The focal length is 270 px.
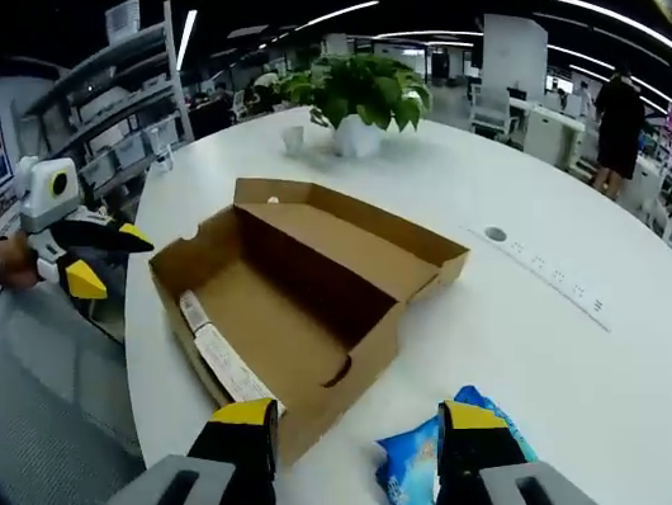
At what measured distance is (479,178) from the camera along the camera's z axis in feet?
1.880

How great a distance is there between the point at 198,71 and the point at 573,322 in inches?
264.59

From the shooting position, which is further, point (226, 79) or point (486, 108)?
point (226, 79)

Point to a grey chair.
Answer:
(38,395)

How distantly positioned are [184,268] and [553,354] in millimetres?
499

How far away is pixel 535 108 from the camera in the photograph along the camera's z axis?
80.62 inches

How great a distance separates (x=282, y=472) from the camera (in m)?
0.176

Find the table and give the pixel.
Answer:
(596,371)

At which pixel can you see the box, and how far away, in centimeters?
(292, 295), 33.9 centimeters

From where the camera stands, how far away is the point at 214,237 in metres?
0.368

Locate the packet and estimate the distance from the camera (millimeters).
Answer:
[425,466], 147 millimeters

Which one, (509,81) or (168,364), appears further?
(509,81)

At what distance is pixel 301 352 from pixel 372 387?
8.5cm

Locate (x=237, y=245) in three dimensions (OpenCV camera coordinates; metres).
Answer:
(-0.155, -0.013, 0.405)

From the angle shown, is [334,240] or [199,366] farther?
[334,240]

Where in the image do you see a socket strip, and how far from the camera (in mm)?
(558, 282), 303 mm

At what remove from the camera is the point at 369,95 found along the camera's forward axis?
555 mm

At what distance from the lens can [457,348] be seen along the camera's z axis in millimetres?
257

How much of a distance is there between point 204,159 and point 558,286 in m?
1.165

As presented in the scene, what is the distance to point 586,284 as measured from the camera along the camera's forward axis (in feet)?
0.944

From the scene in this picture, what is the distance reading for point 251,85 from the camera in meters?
4.888

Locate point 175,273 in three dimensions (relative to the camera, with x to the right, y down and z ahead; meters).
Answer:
(-0.230, 0.025, 0.334)
